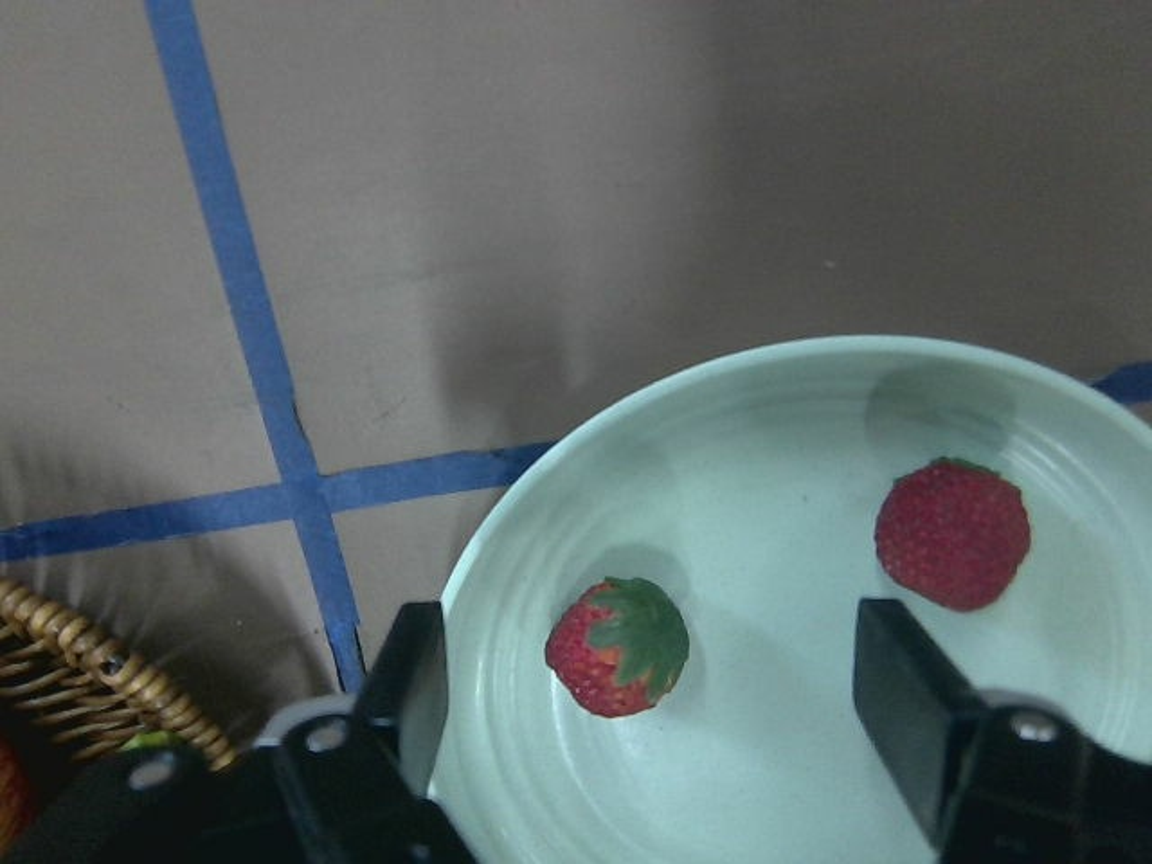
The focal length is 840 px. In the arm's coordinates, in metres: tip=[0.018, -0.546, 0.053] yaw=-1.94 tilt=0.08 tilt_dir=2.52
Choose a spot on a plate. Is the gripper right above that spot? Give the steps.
Plate: pixel (733, 481)
Spot straight below the gripper: (646, 535)
Error right in the picture ≈ 0.020 m
Error up in the picture ≈ 0.014 m
Picture right, in the arm's axes = (cos(yaw), sin(yaw)) = (cos(-1.94), sin(-1.94)) = (-0.361, -0.933)
Picture up, in the arm's axes = (-sin(yaw), cos(yaw)) = (0.933, -0.361)
Move = error right × picture right + error up × picture up = 0.020 × (-0.361, -0.933) + 0.014 × (0.933, -0.361) = (0.006, -0.024) m
Goal = tip + move = (0.018, -0.546) + (0.006, -0.024) = (0.024, -0.570) m
Length of the move = √(0.006² + (-0.024)²) = 0.025 m
Lined up (within 0.02 m)? 0.025 ≥ 0.02, so no
